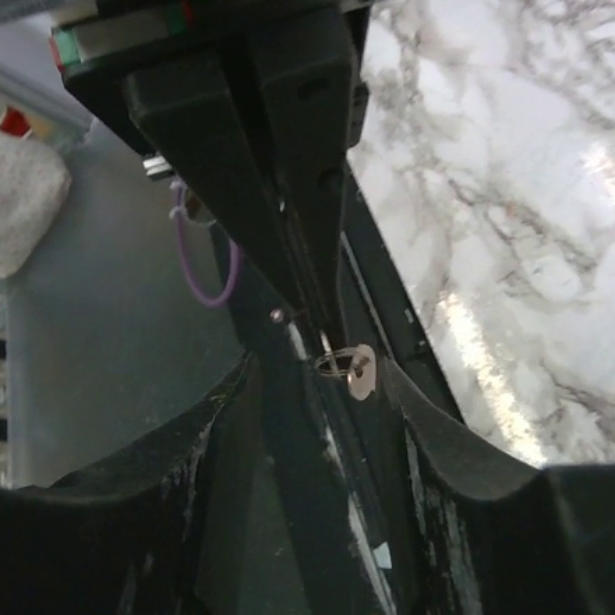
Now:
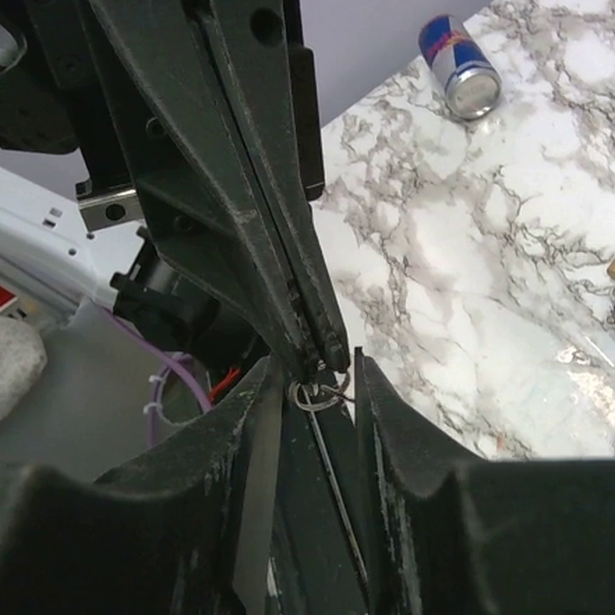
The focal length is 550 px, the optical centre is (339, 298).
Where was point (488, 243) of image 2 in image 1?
[505, 8]
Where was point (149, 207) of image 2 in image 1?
moved
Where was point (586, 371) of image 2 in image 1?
[598, 134]
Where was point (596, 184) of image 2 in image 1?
out of view
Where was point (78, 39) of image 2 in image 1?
moved
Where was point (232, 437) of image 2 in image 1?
on the gripper
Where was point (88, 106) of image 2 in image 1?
moved
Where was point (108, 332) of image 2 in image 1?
[124, 146]
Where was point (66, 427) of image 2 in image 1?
[101, 238]
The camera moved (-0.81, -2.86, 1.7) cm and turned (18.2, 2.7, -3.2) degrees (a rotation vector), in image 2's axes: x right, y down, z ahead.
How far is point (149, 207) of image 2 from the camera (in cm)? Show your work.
In image 1: it moved, so can't triangulate
Estimated depth ≈ 16.1 cm
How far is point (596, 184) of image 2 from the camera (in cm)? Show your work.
In image 1: out of view, so can't triangulate
Estimated depth ≈ 43.1 cm
